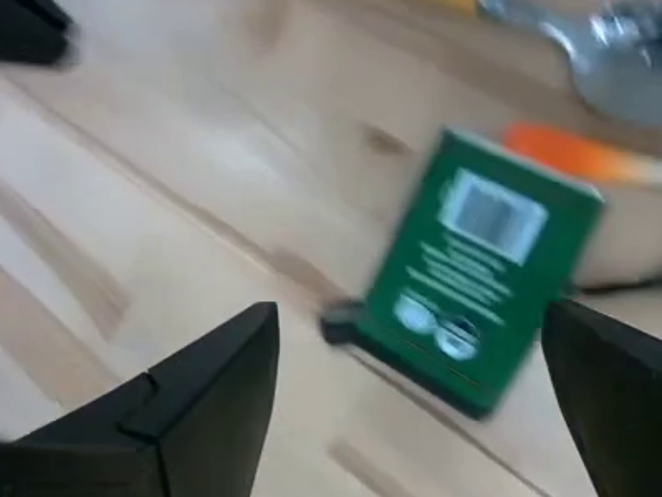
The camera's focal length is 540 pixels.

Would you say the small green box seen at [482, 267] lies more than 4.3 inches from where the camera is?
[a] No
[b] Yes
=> b
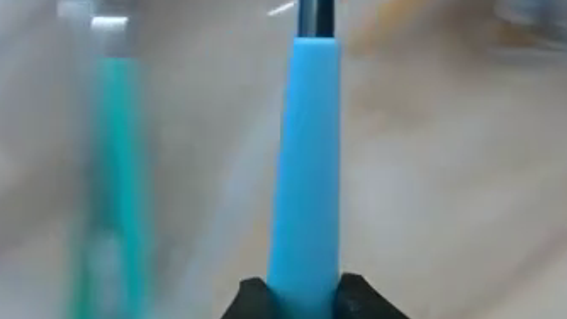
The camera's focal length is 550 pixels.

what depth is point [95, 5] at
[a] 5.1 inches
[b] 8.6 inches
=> b
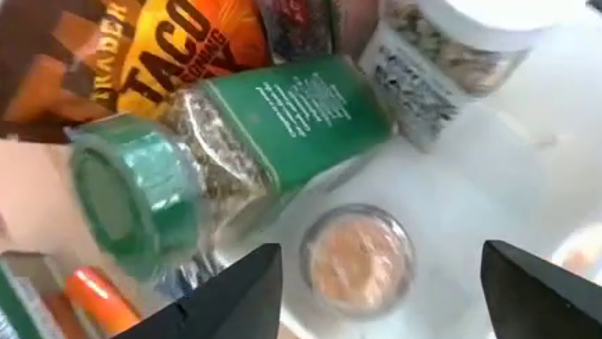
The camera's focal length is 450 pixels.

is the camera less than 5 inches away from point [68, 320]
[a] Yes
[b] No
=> b
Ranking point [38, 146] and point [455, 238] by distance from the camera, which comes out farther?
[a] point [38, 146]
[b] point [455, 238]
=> a
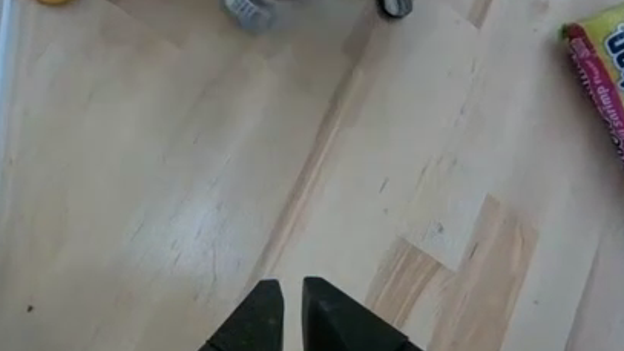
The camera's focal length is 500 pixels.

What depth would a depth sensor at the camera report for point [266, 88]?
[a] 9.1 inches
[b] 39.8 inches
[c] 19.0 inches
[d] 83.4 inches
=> a
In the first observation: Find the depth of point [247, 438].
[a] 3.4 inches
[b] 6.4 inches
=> a
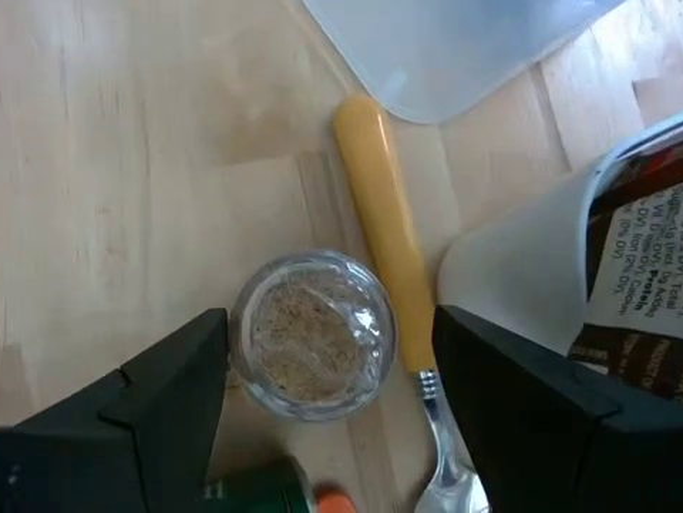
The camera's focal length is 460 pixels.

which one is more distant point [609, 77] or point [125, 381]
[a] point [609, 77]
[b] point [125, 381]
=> a
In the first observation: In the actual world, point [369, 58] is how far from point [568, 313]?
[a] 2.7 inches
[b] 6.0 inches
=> b
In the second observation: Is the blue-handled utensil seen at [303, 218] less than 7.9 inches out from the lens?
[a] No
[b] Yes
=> b
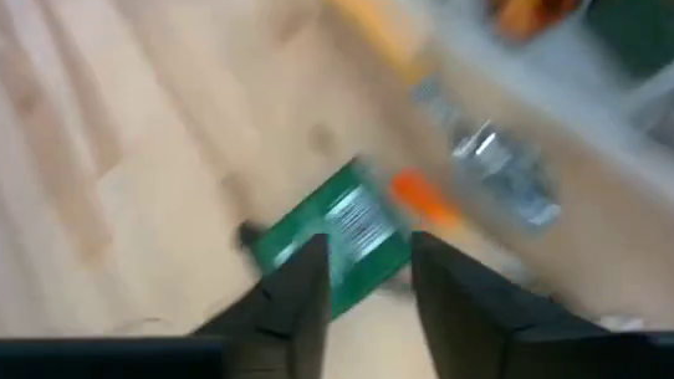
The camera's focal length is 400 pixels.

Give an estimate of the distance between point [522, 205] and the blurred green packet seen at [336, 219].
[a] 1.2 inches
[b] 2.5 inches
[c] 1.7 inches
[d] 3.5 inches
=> d
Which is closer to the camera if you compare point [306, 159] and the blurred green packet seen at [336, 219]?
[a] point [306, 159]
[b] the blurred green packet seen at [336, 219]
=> b
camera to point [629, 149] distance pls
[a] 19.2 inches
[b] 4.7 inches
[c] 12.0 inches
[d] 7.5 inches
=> d
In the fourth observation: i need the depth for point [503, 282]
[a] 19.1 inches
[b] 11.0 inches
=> b
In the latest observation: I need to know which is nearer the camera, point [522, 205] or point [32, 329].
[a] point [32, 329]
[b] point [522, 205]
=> b
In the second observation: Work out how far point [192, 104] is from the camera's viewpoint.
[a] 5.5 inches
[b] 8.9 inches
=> b
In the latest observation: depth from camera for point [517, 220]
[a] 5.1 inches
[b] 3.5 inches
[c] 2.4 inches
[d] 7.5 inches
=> d
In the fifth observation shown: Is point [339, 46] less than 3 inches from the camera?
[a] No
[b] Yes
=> a
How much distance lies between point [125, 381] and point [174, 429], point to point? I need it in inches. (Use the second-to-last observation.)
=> 0.4 inches.
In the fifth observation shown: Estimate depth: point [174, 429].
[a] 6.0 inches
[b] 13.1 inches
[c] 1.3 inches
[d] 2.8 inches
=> d
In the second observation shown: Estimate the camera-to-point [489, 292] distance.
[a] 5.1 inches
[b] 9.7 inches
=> b
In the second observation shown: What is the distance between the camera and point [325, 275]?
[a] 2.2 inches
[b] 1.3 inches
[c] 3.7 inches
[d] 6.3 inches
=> c
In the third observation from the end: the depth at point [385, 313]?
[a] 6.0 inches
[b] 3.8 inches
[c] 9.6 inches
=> c
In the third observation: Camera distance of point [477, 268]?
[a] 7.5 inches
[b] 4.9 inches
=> a
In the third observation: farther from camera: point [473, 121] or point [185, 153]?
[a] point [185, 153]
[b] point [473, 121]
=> b
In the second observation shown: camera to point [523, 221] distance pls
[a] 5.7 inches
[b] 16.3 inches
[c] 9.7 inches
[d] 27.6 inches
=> c
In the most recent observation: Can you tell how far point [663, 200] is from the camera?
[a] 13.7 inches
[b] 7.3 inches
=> b
